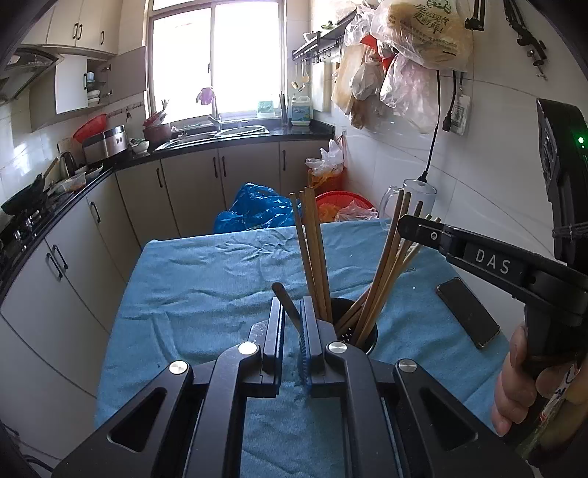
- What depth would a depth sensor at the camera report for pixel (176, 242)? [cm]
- 49.2 cm
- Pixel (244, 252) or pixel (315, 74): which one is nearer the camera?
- pixel (244, 252)
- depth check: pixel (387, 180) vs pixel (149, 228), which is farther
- pixel (149, 228)
